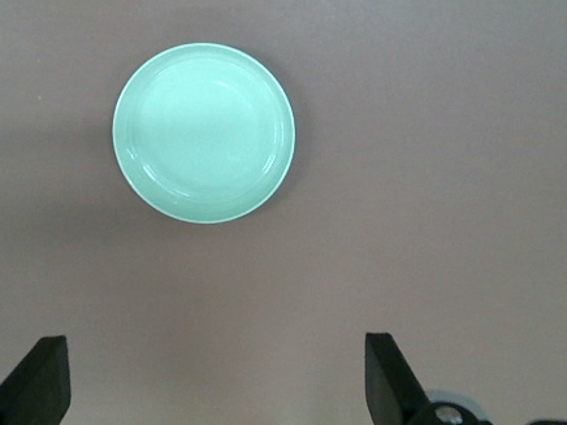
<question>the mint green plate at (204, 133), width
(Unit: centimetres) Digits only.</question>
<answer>19.8</answer>
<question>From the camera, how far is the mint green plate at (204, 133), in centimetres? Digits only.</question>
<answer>56.8</answer>
